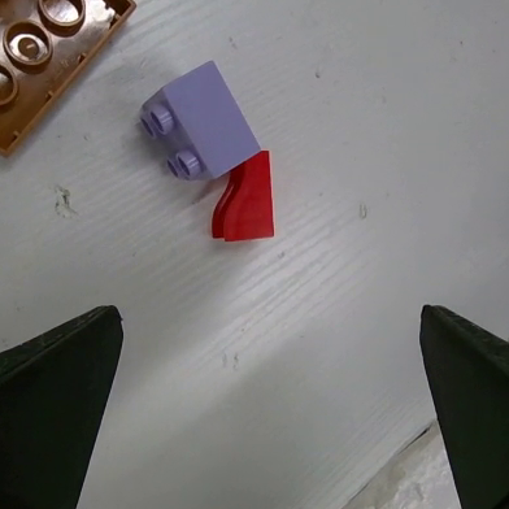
### Which way is the purple brick, left or right of the gripper jaws?
Left.

### find the forward offset of the purple brick from the fingertips along the tool axis
0.051 m.

